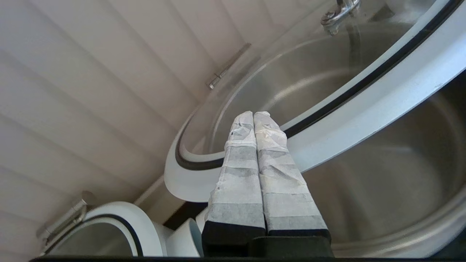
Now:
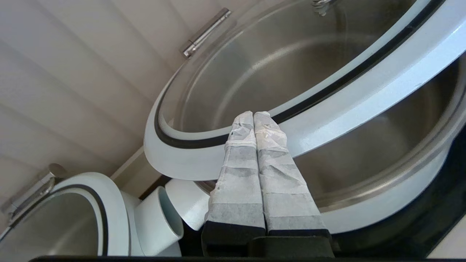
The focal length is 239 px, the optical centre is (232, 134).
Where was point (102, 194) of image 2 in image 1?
[134, 225]
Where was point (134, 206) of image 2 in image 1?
[166, 236]
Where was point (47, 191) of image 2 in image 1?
[79, 218]
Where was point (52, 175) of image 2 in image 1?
[84, 203]
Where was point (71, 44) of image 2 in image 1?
[107, 81]
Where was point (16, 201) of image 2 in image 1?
[50, 227]
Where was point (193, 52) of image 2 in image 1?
[218, 82]
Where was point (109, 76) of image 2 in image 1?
[138, 107]
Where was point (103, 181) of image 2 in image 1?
[135, 211]
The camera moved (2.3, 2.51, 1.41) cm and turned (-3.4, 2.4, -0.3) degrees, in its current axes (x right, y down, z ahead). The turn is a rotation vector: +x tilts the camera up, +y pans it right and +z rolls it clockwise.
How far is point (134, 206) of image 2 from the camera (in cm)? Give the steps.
Same point in image 1: (166, 236)
Lens distortion: small
Without the rotation = (166, 236) rotated by (3.4, -2.4, 0.3) degrees = (156, 220)
Disparity in x = 156 − 134 = 22 px
Pixels from centre = 156 − 232 = -76 px
Depth = (focal length × move right − pixels from centre × move ahead) ÷ disparity = (239 × 2.3 − (-76) × 1.41) ÷ 22 = (549.7 − (-107.16)) ÷ 22 = 656.86 ÷ 22 = 29.9 cm
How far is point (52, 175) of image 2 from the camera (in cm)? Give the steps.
Same point in image 1: (84, 203)
Lens distortion: small
Without the rotation = (84, 203) rotated by (3.4, -2.4, 0.3) degrees = (72, 189)
Disparity in x = 72 − 52 = 20 px
Pixels from centre = 72 − 232 = -160 px
Depth = (focal length × move right − pixels from centre × move ahead) ÷ disparity = (239 × 2.3 − (-160) × 1.41) ÷ 20 = (549.7 − (-225.6)) ÷ 20 = 775.3 ÷ 20 = 38.8 cm
